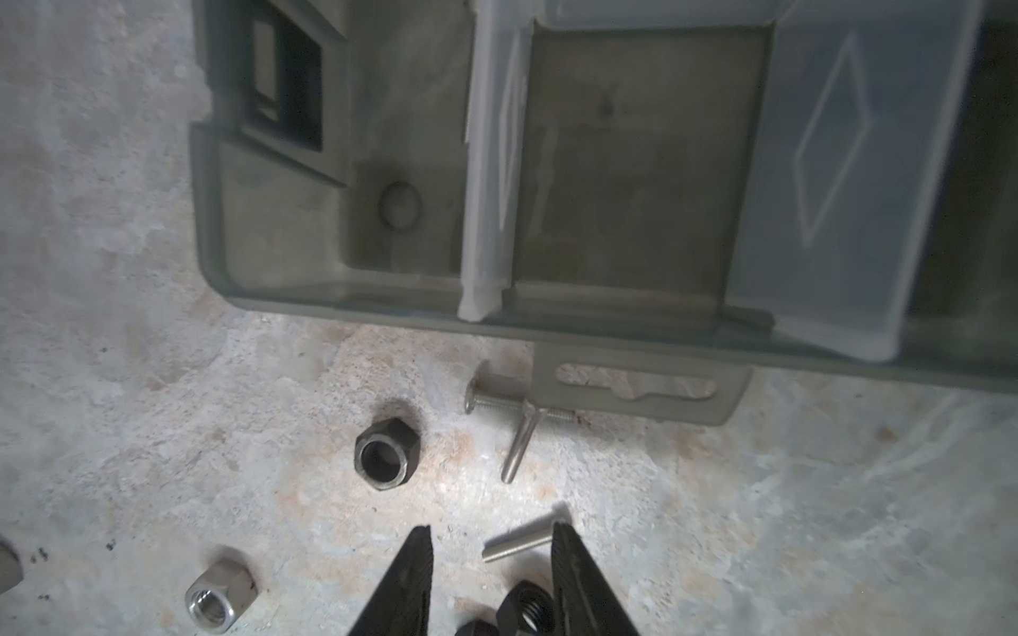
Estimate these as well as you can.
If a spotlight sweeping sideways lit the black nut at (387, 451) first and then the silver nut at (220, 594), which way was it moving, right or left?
left
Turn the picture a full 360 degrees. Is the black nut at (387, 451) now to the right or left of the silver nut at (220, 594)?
right
